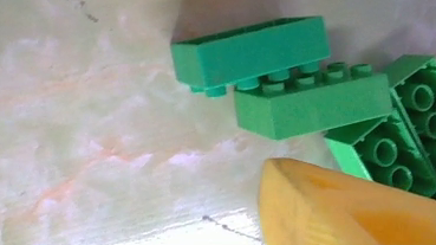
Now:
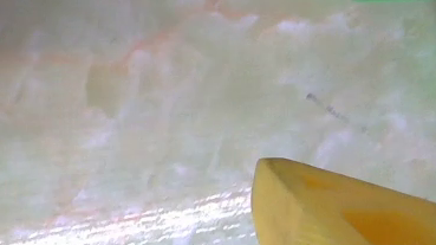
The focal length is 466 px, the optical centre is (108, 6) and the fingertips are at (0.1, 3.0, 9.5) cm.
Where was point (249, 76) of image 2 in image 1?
[147, 207]
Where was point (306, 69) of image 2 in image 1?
[200, 193]
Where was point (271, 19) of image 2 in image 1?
[163, 155]
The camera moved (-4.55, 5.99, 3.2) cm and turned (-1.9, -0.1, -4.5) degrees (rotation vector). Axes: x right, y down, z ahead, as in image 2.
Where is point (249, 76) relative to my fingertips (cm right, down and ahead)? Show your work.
Match in image 1: (147, 207)
Lens distortion: small
With the camera's turn undone = (147, 207) rotated by (1.9, 0.1, 4.5) degrees = (132, 191)
Disparity in x = 132 - 249 = -117 px
Pixels from centre = 132 - 108 = 24 px
Depth = (focal length × move right - pixels from centre × move ahead) / disparity = (466 × (-4.55) - 24 × 3.2) / (-117) = (-2120.3 - 76.8) / (-117) = -2197.1 / (-117) = 18.8 cm
Right of the camera = (x - centre x) × depth / focal length = (249 - 108) × 18.8 / 466 = 5.7 cm
Down from the camera = (y - centre y) × depth / focal length = (76 - 6) × 18.8 / 466 = 2.8 cm
From the fingertips = (right, down, depth) - fingertips = (5.7, 2.8, 18.8) - (0.1, 3.0, 9.5) = (5.6, -0.2, 9.3) cm
Between the fingers? no
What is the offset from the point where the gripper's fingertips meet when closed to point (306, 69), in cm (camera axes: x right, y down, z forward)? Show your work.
Match in image 1: (200, 193)
Lens distortion: small
With the camera's turn undone = (200, 193) rotated by (1.9, 0.1, 4.5) degrees = (185, 182)
Disparity in x = 185 - 306 = -121 px
Pixels from centre = 185 - 108 = 77 px
Depth = (focal length × move right - pixels from centre × move ahead) / disparity = (466 × (-4.55) - 77 × 3.2) / (-121) = (-2120.3 - 246.4) / (-121) = -2366.7 / (-121) = 19.6 cm
Right of the camera = (x - centre x) × depth / focal length = (306 - 108) × 19.6 / 466 = 8.3 cm
Down from the camera = (y - centre y) × depth / focal length = (69 - 6) × 19.6 / 466 = 2.6 cm
From the fingertips = (right, down, depth) - fingertips = (8.3, 2.6, 19.6) - (0.1, 3.0, 9.5) = (8.2, -0.4, 10.1) cm
Between the fingers? no
